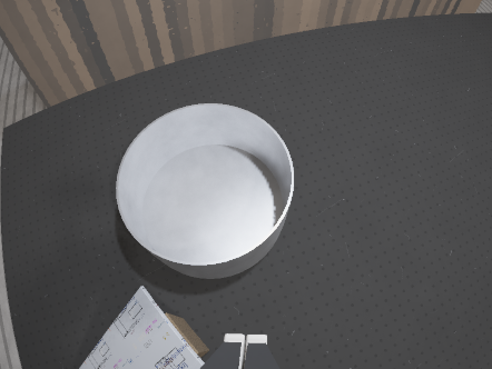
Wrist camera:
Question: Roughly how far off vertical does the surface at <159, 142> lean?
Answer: 1 degree

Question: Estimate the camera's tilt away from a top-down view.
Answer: 26 degrees

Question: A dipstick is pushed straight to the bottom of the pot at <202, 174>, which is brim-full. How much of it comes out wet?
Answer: 3.3 inches

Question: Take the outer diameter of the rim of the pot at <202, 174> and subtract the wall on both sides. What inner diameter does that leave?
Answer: 7.4 inches

